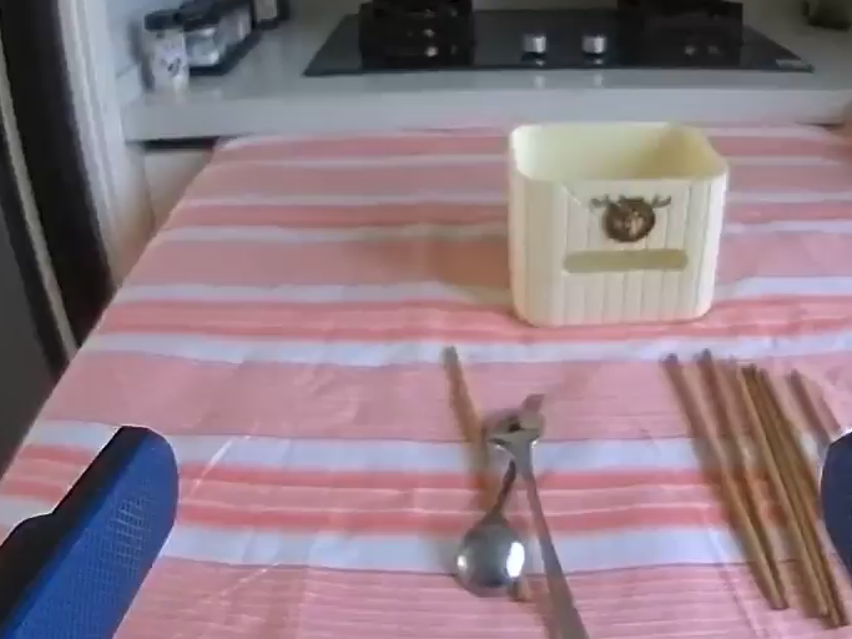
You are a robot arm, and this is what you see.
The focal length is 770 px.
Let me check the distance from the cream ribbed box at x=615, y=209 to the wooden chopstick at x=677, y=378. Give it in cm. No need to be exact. That's roughly 13 centimeters.
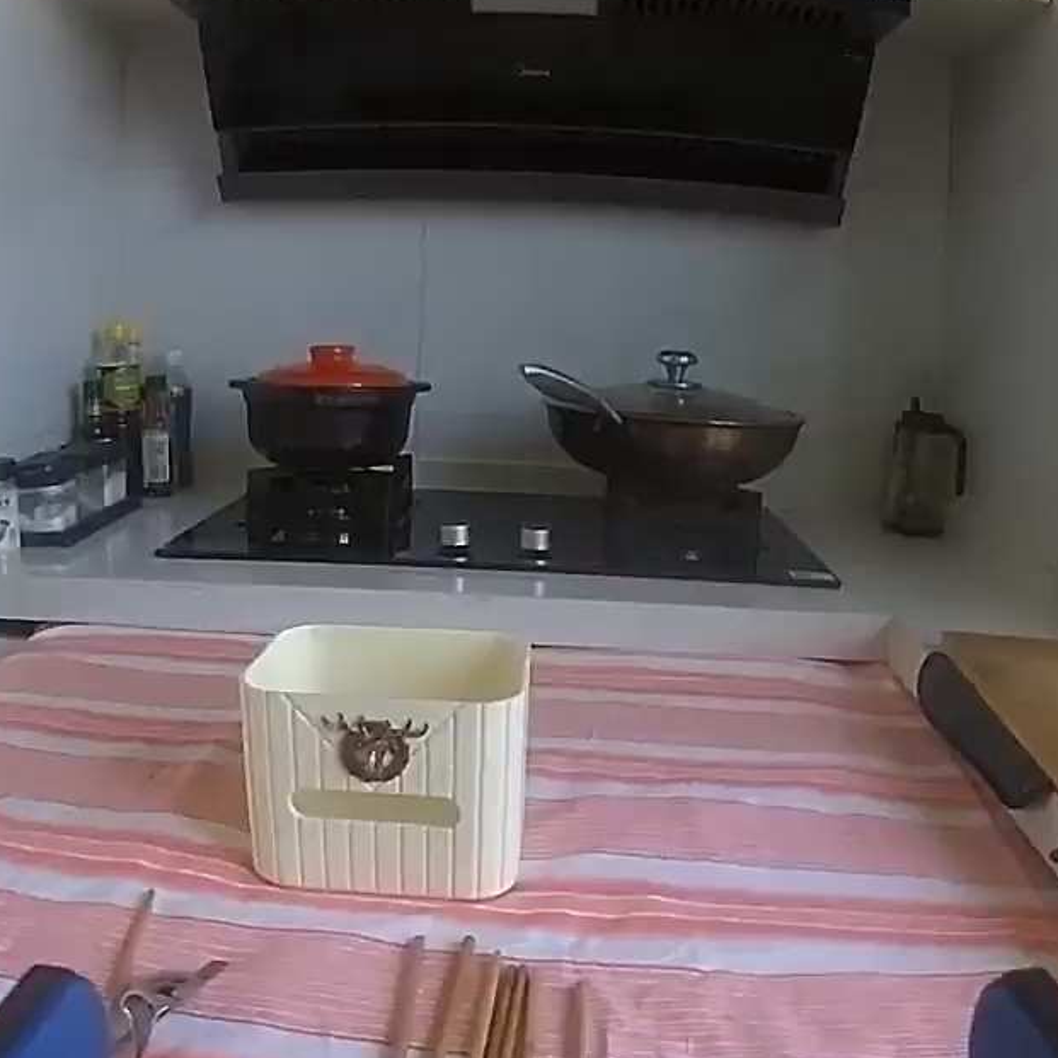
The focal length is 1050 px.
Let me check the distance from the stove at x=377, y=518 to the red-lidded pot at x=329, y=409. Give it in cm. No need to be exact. That's roughly 14 centimeters.
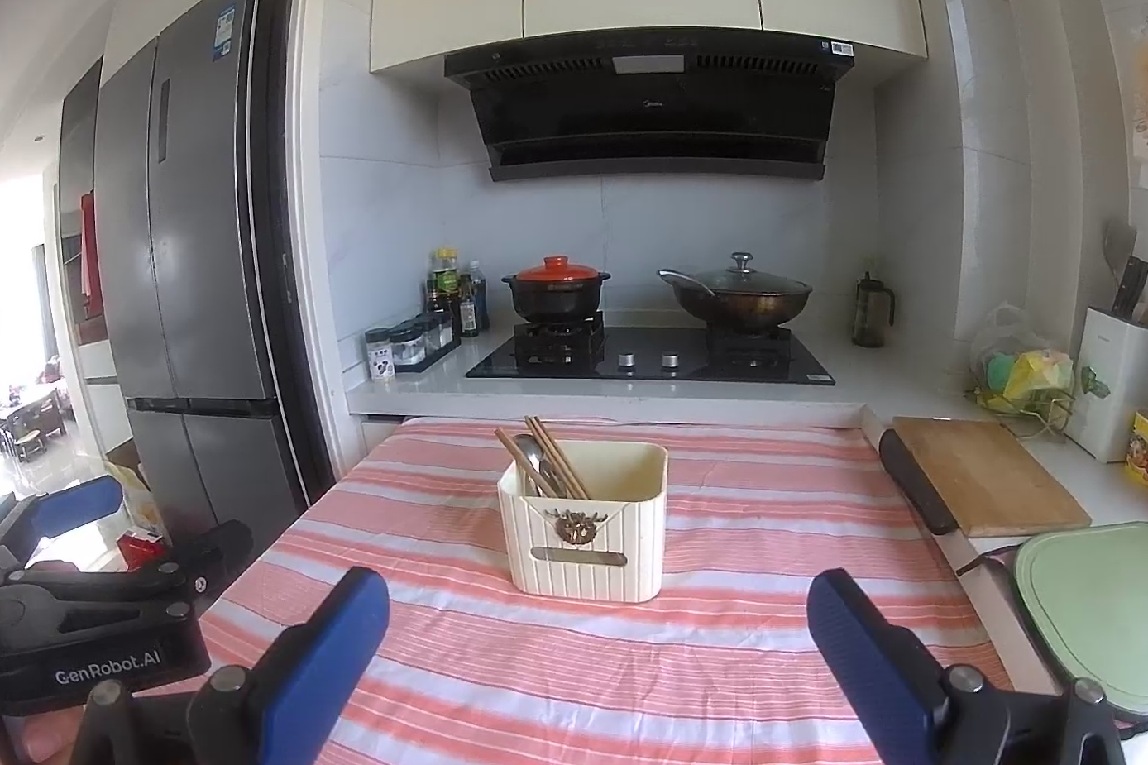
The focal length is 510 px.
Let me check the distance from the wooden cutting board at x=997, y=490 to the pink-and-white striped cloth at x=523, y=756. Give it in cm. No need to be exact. That's roughly 62 centimeters.
